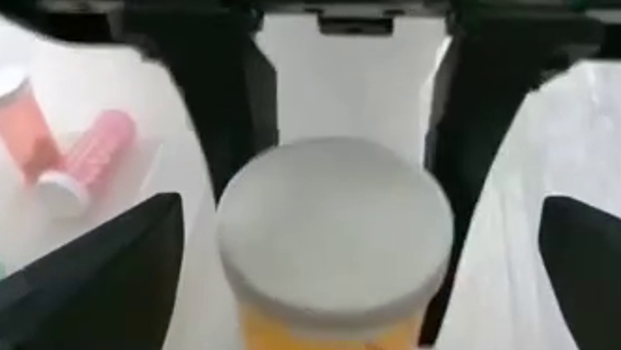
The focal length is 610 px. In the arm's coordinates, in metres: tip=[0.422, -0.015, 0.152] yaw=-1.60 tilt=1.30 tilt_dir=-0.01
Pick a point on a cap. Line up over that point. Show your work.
Cap: at (335, 238)
Spot straight below the gripper: (366, 224)
Offset right in the picture ≈ -0.006 m
Offset up in the picture ≈ -0.003 m
Picture right, in the arm's axes = (cos(yaw), sin(yaw)) = (cos(-1.60), sin(-1.60)) = (-0.029, -1.000)
Picture up, in the arm's axes = (-sin(yaw), cos(yaw)) = (1.000, -0.029)
Move = offset right × picture right + offset up × picture up = -0.006 × (-0.029, -1.000) + (-0.003) × (1.000, -0.029) = (-0.003, 0.006) m
Goal = tip + move = (0.422, -0.015) + (-0.003, 0.006) = (0.419, -0.009) m
Length of the move = √((-0.003)² + 0.006²) = 0.007 m
Already lined up (within 0.02 m)? 0.007 < 0.02, so yes
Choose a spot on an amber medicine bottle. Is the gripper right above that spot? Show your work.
Amber medicine bottle: at (332, 332)
Spot straight below the gripper: (366, 224)
Offset right in the picture ≈ -0.008 m
Offset up in the picture ≈ -0.017 m
Picture right, in the arm's axes = (cos(yaw), sin(yaw)) = (cos(-1.60), sin(-1.60)) = (-0.029, -1.000)
Picture up, in the arm's axes = (-sin(yaw), cos(yaw)) = (1.000, -0.029)
Move = offset right × picture right + offset up × picture up = -0.008 × (-0.029, -1.000) + (-0.017) × (1.000, -0.029) = (-0.017, 0.008) m
Goal = tip + move = (0.422, -0.015) + (-0.017, 0.008) = (0.405, -0.007) m
Length of the move = √((-0.017)² + 0.008²) = 0.019 m
Lined up (within 0.02 m)? 0.019 < 0.02, so yes
